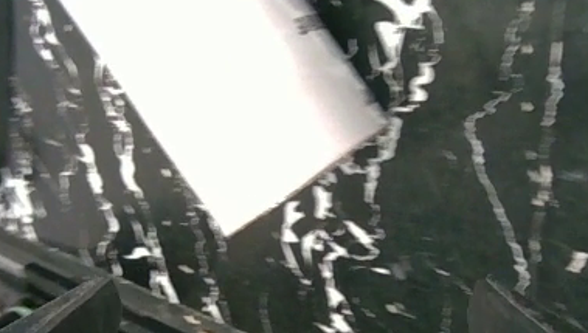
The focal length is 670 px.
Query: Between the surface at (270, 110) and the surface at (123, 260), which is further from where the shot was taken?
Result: the surface at (123, 260)
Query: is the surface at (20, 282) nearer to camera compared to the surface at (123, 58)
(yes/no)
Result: no
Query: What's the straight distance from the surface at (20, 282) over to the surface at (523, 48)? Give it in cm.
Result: about 41.4 centimetres
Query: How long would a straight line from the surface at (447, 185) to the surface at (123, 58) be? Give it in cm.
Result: about 11.3 centimetres
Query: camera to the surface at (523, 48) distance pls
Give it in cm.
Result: about 19.5 centimetres
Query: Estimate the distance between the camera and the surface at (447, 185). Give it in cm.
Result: about 22.8 centimetres
